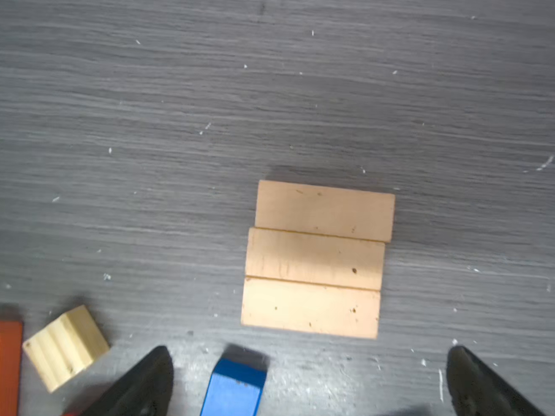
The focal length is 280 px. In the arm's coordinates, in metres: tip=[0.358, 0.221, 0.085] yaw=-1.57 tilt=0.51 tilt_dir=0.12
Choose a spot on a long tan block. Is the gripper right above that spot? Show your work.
Long tan block: at (300, 208)
Where the gripper would land: (320, 300)
Offset right in the image ≈ -0.010 m
Offset up in the image ≈ 0.046 m
Image right, in the arm's axes = (cos(yaw), sin(yaw)) = (cos(-1.57), sin(-1.57)) = (0.001, -1.000)
Image up, in the arm's axes = (-sin(yaw), cos(yaw)) = (1.000, 0.001)
Move = offset right × image right + offset up × image up = -0.010 × (0.001, -1.000) + 0.046 × (1.000, 0.001) = (0.046, 0.010) m
Target = tip + move = (0.358, 0.221) + (0.046, 0.010) = (0.404, 0.231) m
Distance to move = √(0.046² + 0.010²) = 0.047 m
Lined up (within 0.02 m)? 0.047 ≥ 0.02, so no
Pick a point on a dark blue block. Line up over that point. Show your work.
Dark blue block: at (238, 382)
Where the gripper would land: (320, 300)
Offset right in the image ≈ -0.044 m
Offset up in the image ≈ -0.042 m
Image right, in the arm's axes = (cos(yaw), sin(yaw)) = (cos(-1.57), sin(-1.57)) = (0.001, -1.000)
Image up, in the arm's axes = (-sin(yaw), cos(yaw)) = (1.000, 0.001)
Move = offset right × image right + offset up × image up = -0.044 × (0.001, -1.000) + (-0.042) × (1.000, 0.001) = (-0.042, 0.044) m
Target = tip + move = (0.358, 0.221) + (-0.042, 0.044) = (0.316, 0.265) m
Distance to move = √((-0.042)² + 0.044²) = 0.061 m
Lined up already (within 0.02 m)? 0.061 ≥ 0.02, so no
